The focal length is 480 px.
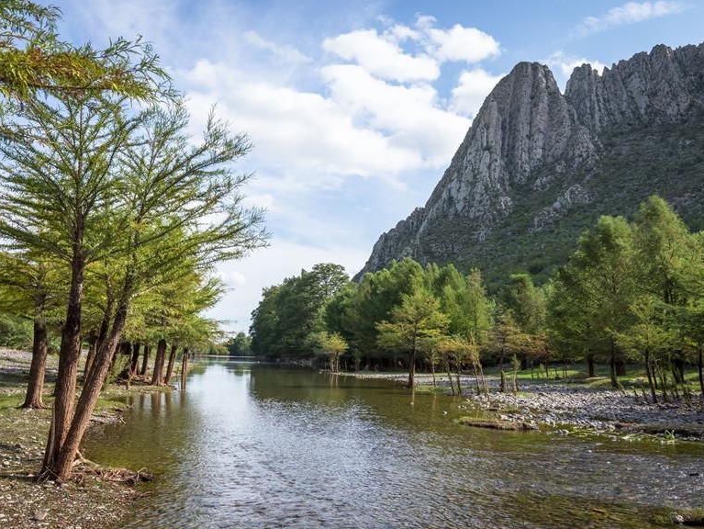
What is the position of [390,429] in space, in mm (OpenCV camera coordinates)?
(1899, 8111, 23660)

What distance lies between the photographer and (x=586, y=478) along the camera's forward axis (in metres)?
14.4

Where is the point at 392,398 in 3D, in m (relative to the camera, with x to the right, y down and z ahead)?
(3.21, 10.61, 38.21)

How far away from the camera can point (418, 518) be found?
11.1 metres

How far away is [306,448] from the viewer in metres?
18.9

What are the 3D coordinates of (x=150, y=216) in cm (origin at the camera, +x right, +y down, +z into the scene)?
(-488, -117, 1176)

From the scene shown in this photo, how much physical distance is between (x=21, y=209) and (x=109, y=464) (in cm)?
790

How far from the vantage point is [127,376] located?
38.8 m

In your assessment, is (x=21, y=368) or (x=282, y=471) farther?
(x=21, y=368)

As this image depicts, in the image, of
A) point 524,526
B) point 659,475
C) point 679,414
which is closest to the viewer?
point 524,526

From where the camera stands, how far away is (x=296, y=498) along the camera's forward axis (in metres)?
12.5

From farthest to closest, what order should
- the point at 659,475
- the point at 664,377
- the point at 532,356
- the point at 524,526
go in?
the point at 532,356 → the point at 664,377 → the point at 659,475 → the point at 524,526

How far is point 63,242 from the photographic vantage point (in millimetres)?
12438

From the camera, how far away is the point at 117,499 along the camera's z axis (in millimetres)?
11089

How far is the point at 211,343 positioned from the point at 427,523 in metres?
35.9

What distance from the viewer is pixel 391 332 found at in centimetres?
5494

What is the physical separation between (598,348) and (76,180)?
46.2 metres

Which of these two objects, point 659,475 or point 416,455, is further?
point 416,455

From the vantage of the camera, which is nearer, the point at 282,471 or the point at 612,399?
the point at 282,471

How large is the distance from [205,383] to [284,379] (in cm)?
1084

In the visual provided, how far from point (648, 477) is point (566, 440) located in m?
6.10

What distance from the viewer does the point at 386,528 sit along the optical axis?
10.4 metres

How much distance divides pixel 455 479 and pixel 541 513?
11.2ft
